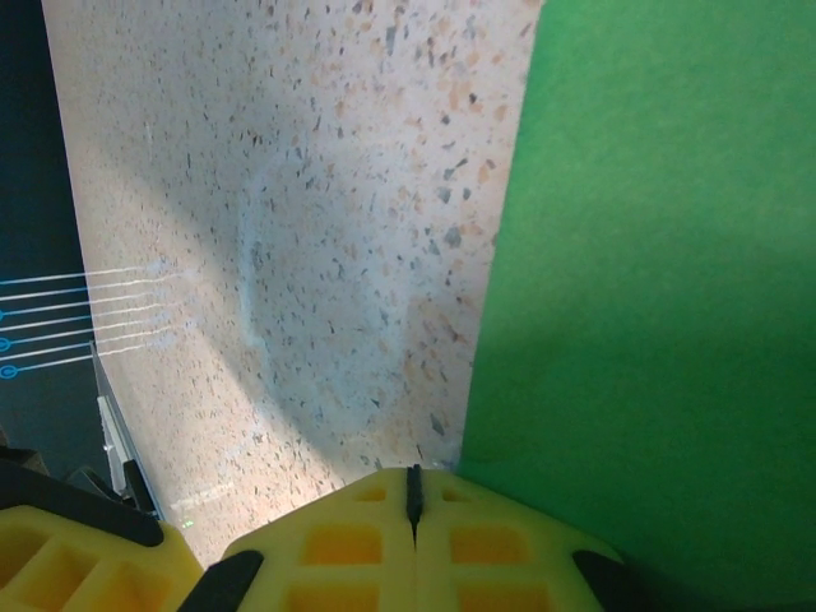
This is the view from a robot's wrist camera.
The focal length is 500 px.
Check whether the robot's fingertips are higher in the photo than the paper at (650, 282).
no
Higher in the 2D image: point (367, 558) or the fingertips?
the fingertips
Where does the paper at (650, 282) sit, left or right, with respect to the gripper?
right
